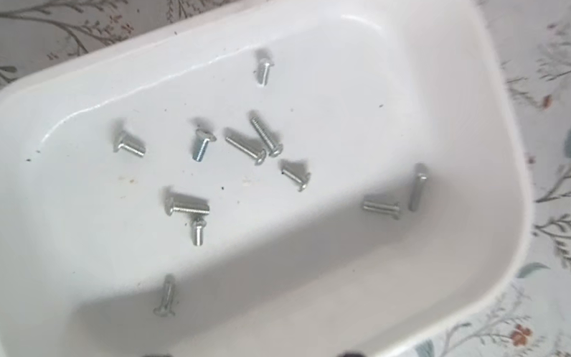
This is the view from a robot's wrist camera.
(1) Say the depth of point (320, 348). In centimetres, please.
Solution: Roughly 24.1 centimetres from the viewpoint.
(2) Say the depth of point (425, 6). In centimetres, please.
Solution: Roughly 23.8 centimetres from the viewpoint.
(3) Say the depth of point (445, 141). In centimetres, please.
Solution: Roughly 27.9 centimetres from the viewpoint.
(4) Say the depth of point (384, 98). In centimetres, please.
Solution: Roughly 27.3 centimetres from the viewpoint.
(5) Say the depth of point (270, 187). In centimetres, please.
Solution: Roughly 26.5 centimetres from the viewpoint.
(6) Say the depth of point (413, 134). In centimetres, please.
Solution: Roughly 28.1 centimetres from the viewpoint.
